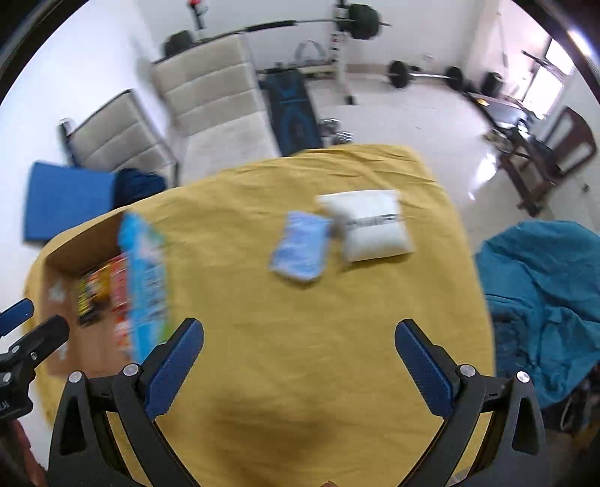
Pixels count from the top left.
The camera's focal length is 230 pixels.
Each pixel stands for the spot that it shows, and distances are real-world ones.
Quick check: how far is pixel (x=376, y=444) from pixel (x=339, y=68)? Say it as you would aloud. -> two hundred twenty-two centimetres
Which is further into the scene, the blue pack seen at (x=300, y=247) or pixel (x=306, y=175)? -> pixel (x=306, y=175)
